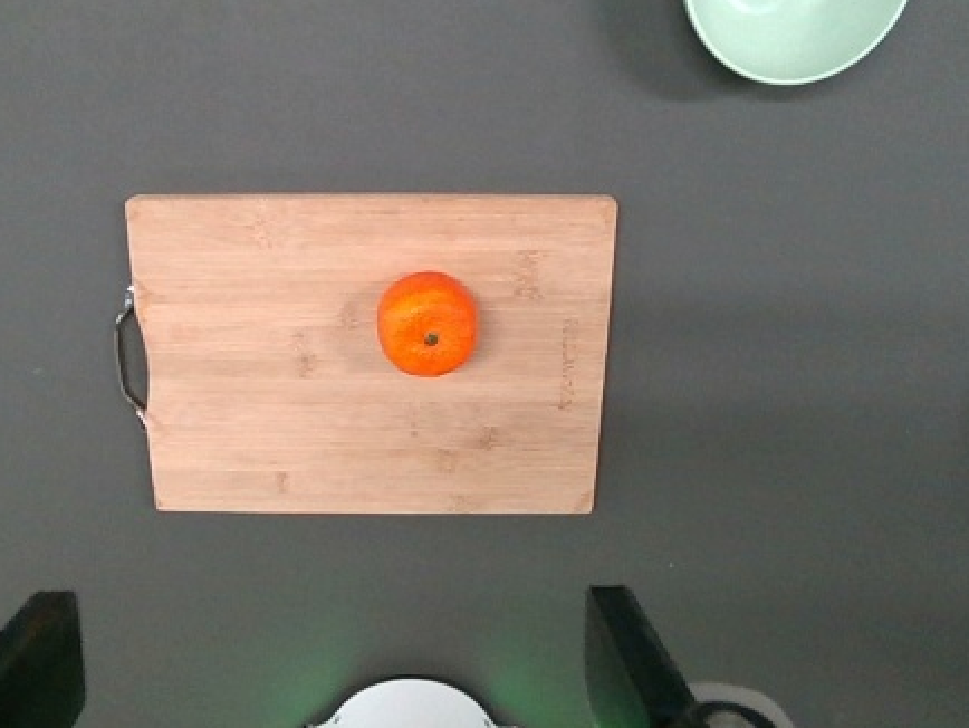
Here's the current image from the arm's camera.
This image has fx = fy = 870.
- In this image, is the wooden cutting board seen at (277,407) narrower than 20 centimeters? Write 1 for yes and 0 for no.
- 0
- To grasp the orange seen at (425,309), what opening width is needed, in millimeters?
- Something like 62 millimeters.
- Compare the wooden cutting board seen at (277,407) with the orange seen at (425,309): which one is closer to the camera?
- Looks like the orange.
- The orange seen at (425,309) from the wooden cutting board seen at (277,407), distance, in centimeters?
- Roughly 15.3 centimeters.
